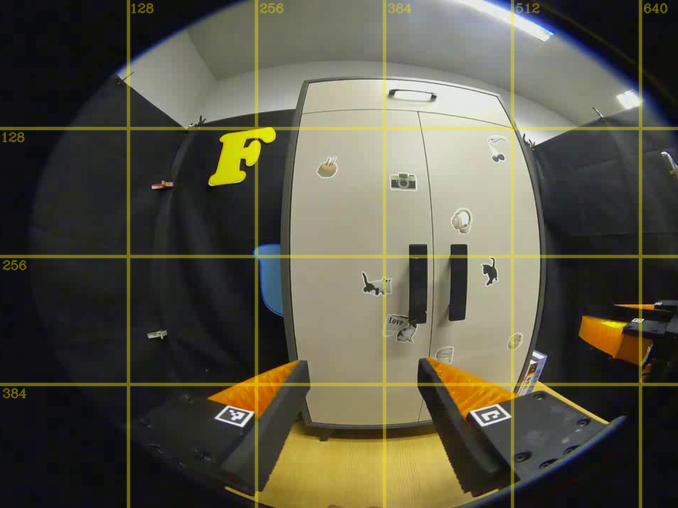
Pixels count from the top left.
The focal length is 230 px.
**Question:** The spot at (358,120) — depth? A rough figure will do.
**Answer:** 39cm

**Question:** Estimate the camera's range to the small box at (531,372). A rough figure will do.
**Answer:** 36cm

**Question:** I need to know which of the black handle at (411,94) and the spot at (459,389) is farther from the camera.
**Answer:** the black handle at (411,94)

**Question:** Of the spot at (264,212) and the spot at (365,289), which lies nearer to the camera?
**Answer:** the spot at (365,289)

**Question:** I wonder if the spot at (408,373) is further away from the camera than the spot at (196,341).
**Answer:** no

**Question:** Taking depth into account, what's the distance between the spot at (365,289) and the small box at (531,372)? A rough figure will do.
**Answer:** 56cm

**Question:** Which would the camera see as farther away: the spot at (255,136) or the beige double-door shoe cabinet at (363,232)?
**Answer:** the spot at (255,136)

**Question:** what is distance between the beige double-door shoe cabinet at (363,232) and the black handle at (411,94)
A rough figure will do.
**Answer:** 40cm

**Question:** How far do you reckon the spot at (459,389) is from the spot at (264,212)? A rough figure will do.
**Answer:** 82cm

